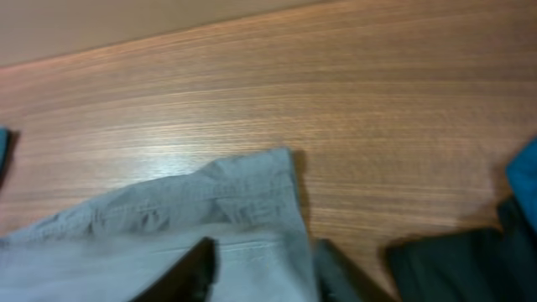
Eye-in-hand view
Your fingertips get to the grey cloth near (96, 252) if you move the hand 7.8in left, 6.6in down and 6.4in forward.
